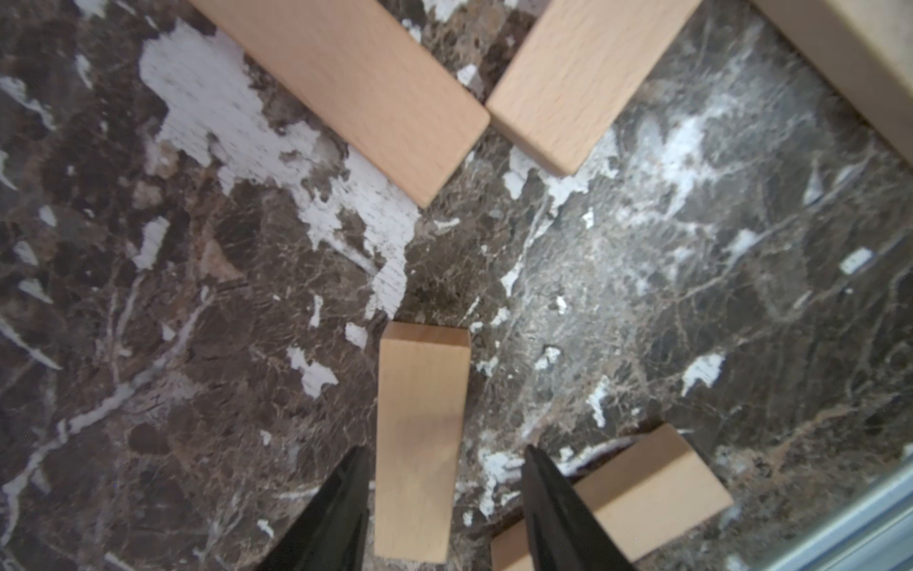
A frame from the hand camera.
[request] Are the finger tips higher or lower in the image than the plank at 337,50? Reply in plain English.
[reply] The finger tips are lower in the image.
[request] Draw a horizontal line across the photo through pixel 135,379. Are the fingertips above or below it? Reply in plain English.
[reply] In the photo, the fingertips are below pixel 135,379.
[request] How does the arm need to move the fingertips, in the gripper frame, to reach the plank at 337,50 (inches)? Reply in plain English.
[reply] Along the gripper's own axes, the plank at 337,50 is offset from the fingertips by 1.1 in to the left, 4.0 in up and 1.3 in forward.
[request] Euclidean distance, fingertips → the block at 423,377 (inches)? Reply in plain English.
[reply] Measured at the fingertips, my distance to the block at 423,377 is 1.0 in.
